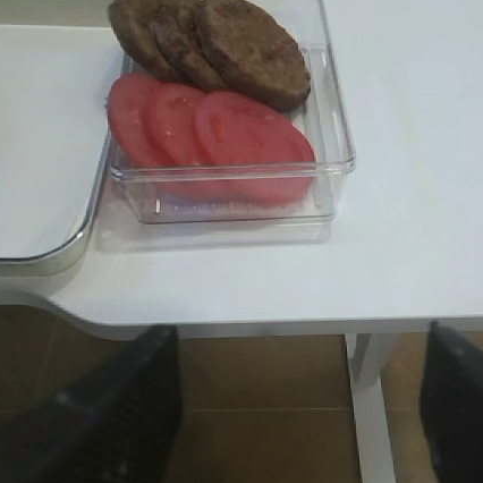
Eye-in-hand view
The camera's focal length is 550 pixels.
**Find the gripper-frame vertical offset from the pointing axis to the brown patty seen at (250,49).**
up: 5.8 centimeters

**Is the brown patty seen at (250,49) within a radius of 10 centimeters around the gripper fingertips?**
nope

